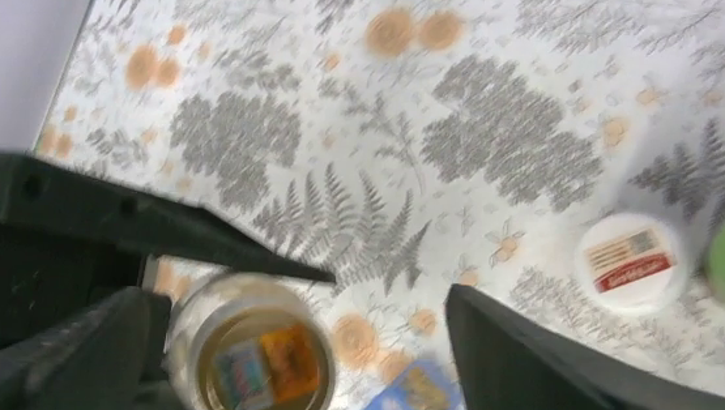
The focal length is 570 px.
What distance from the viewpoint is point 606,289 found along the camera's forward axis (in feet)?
0.846

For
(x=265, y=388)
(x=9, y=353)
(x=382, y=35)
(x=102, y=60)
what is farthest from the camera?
(x=102, y=60)

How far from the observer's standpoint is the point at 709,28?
1.165 feet

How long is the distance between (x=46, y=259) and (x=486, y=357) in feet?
0.490

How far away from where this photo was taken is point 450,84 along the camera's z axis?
0.421 meters

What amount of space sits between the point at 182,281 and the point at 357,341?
0.186 metres

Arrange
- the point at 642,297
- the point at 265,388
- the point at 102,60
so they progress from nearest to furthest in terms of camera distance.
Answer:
the point at 265,388
the point at 642,297
the point at 102,60

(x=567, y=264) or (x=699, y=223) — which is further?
(x=567, y=264)

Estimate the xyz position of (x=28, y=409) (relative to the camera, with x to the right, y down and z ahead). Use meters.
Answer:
(-0.052, 0.032, 0.082)

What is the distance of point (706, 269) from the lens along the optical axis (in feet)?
1.109

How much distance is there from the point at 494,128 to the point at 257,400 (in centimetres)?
29.9

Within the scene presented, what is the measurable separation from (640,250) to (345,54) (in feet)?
0.938

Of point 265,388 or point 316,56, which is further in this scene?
point 316,56

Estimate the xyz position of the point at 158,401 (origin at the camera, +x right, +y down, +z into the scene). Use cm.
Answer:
(-7.5, 7.2, 19.7)

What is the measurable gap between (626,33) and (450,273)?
0.188 metres

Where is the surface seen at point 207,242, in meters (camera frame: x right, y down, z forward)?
(-0.056, 0.013, 0.199)

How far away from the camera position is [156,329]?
0.232 metres

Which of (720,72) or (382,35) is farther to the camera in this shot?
(382,35)

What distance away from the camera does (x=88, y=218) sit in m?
0.178

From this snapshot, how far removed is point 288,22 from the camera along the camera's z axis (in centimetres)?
49.4

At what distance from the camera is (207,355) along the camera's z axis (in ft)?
0.474

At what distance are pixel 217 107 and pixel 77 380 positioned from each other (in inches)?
17.45

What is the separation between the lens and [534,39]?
0.399 meters
